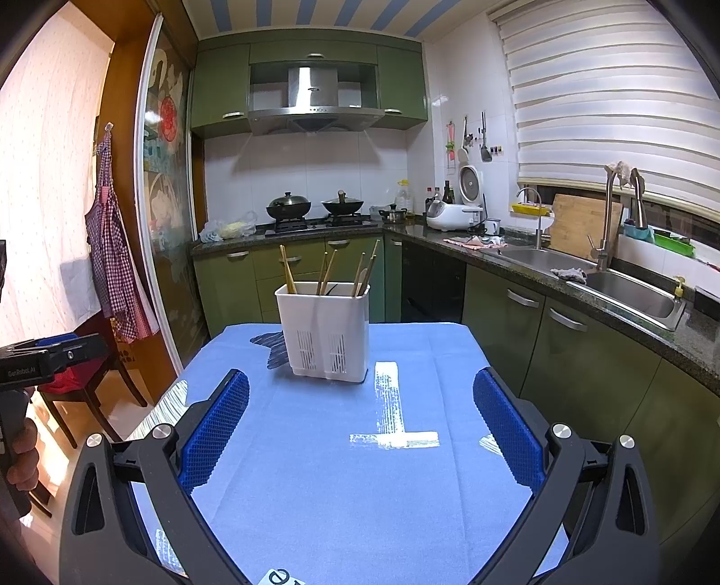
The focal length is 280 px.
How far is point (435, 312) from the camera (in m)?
1.34
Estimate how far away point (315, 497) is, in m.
0.25
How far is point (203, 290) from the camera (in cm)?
163.4
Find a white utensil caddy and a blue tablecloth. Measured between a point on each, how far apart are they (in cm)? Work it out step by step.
White utensil caddy: pixel (325, 331), depth ≈ 42.9 cm
Blue tablecloth: pixel (342, 473), depth ≈ 28.8 cm
Gap in the image plane ≈ 16.3 cm
Depth gap = 42.9 - 28.8 = 14.1 cm
Straight-line distance = √(gap in the image plane² + depth gap²) = √(16.3² + 14.1²) = 21.6 cm
